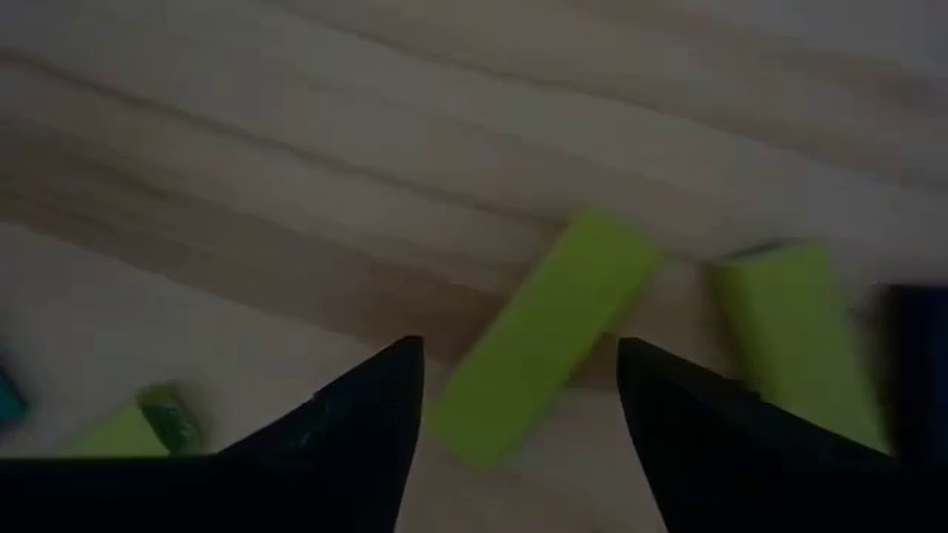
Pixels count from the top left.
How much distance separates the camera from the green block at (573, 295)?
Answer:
12.6 cm
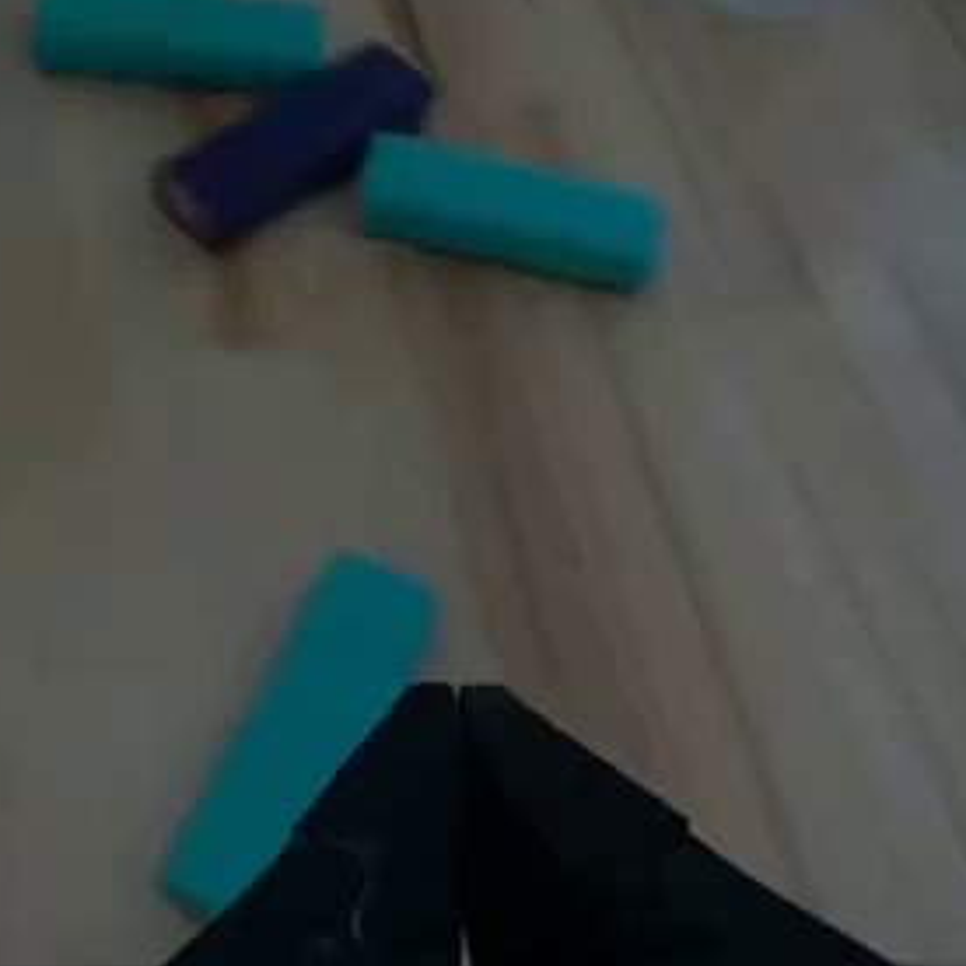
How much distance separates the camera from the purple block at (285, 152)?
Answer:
27.9 cm
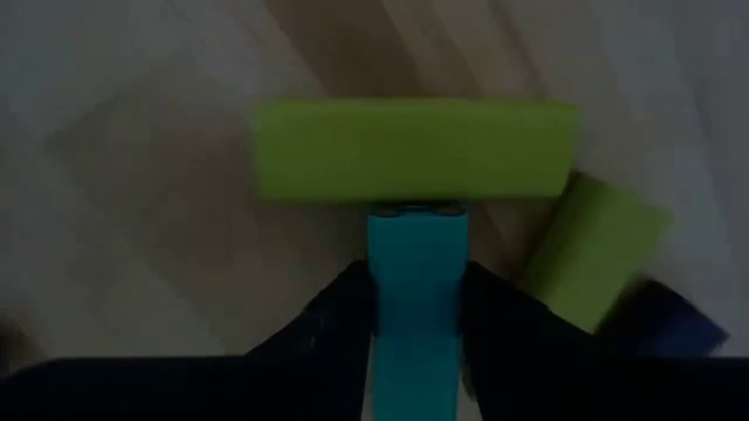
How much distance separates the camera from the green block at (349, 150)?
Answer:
8.7 cm
